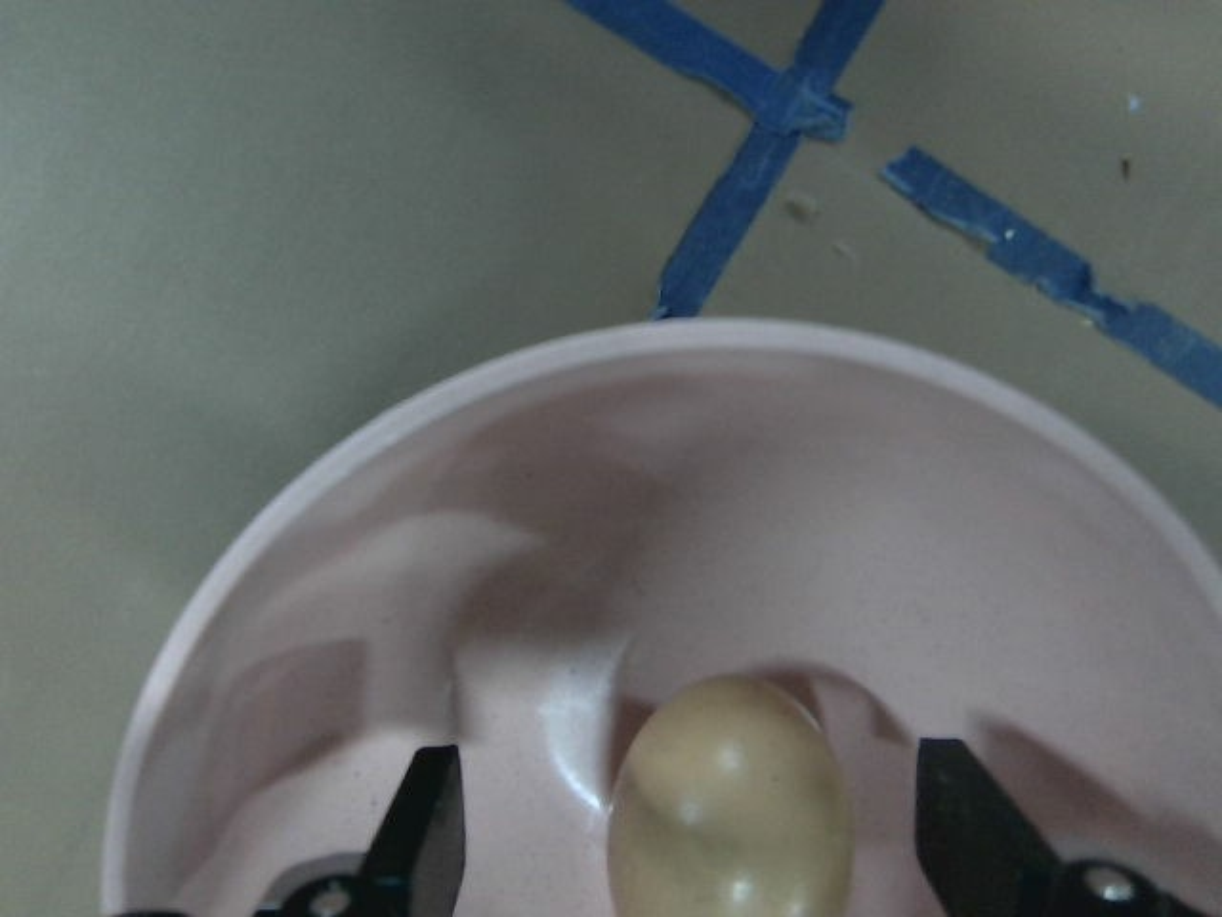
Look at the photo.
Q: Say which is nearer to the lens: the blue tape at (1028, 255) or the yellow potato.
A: yellow potato
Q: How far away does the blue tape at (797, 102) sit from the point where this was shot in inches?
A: 6.4
